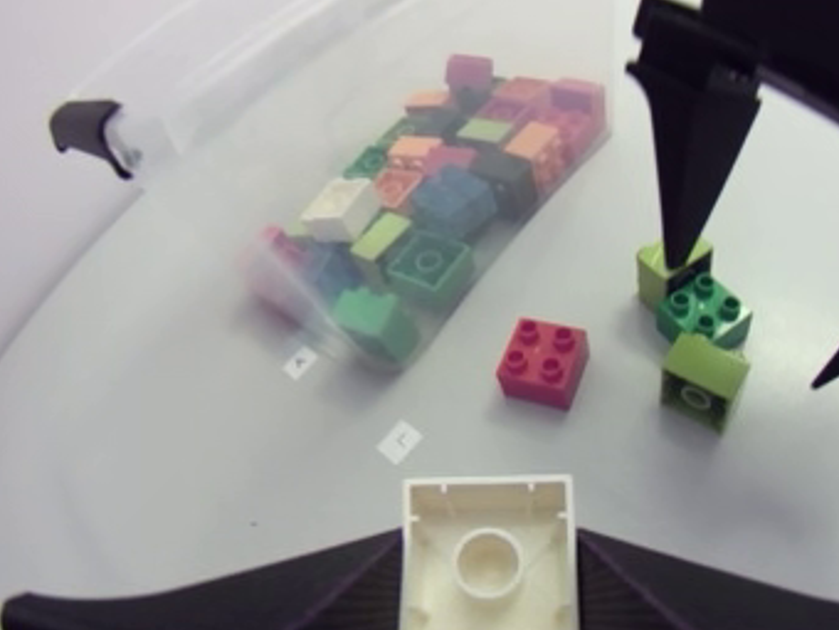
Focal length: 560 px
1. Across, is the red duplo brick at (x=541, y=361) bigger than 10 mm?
yes
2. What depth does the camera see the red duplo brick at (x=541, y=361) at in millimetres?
around 233 mm
